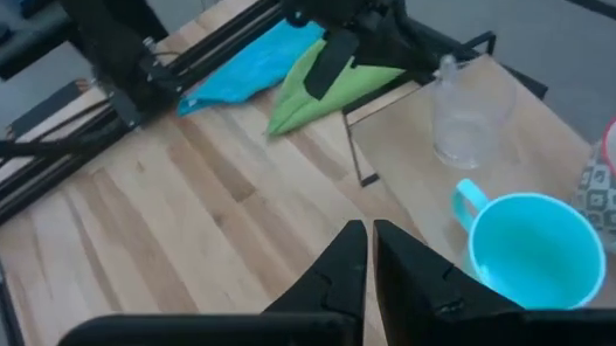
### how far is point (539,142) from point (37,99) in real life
The straight-line distance between point (37,99) and point (539,142) is 2.755m.

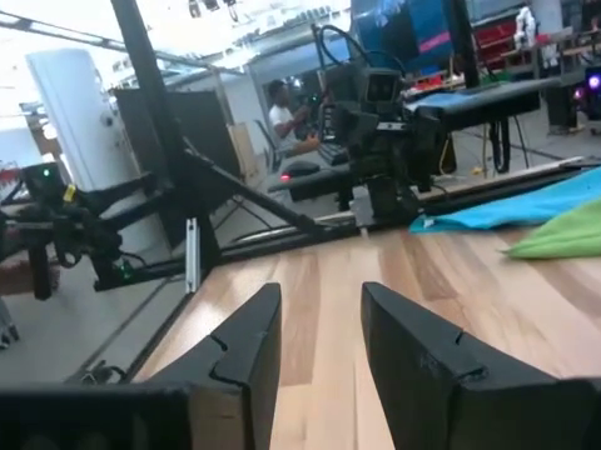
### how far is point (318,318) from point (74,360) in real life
The straight-line distance between point (74,360) and point (318,318) is 2.761m.

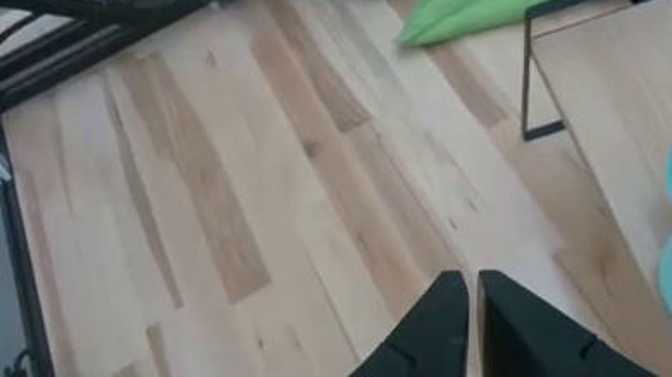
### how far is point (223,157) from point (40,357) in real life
The straight-line distance between point (40,357) and point (223,157) is 0.270m.

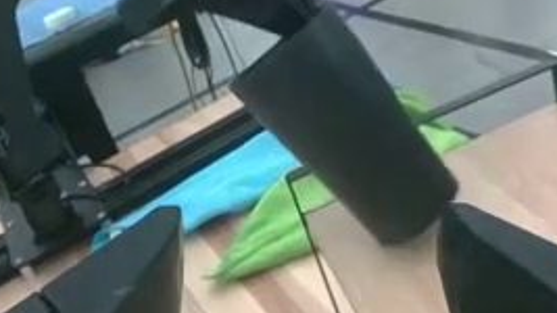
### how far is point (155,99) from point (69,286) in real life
The straight-line distance between point (69,286) and point (155,99) is 3.664m.

